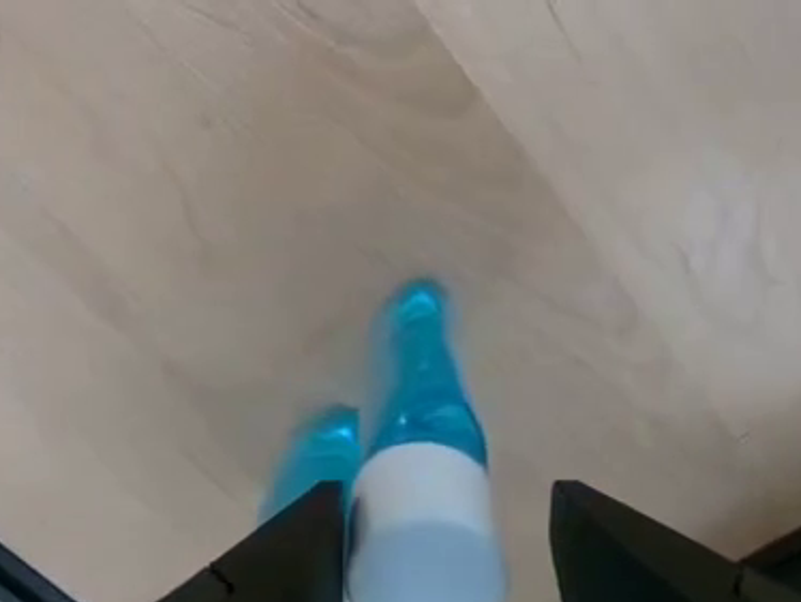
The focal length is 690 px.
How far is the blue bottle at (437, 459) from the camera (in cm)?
10.7
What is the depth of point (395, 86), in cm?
15.2
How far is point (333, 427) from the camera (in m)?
0.19
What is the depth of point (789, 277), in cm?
16.5
